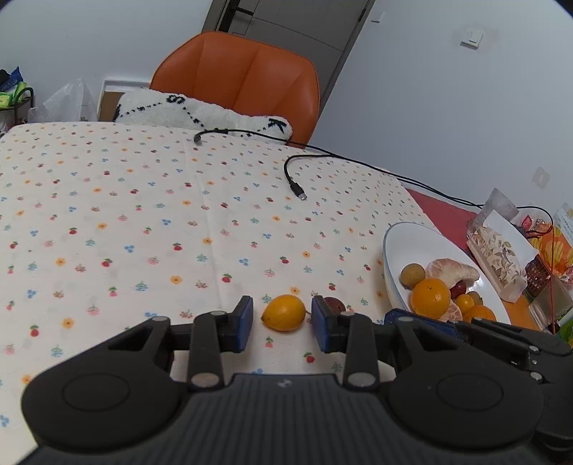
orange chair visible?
Yes.
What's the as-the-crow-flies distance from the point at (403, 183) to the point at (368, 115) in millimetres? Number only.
888
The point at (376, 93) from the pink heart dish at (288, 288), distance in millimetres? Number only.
Not in the image.
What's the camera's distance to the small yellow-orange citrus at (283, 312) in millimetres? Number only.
165
